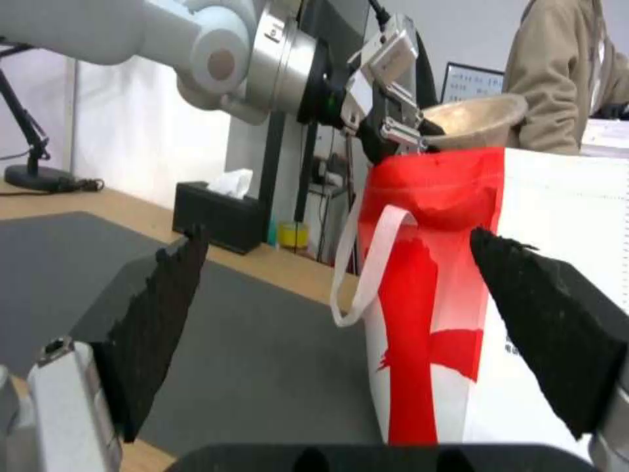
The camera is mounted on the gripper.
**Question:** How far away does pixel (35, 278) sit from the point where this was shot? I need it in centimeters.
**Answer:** 49 cm

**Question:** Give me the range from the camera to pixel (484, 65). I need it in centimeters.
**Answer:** 279 cm

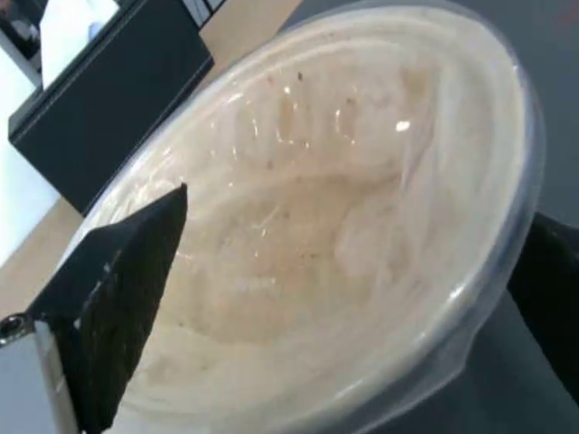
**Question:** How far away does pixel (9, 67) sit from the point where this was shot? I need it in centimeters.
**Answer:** 52 cm

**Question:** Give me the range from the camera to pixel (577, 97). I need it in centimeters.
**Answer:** 19 cm

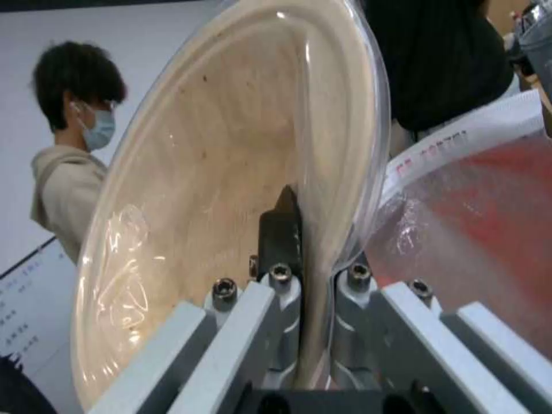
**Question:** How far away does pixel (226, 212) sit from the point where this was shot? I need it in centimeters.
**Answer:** 20 cm

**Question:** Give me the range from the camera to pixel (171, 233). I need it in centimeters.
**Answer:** 21 cm

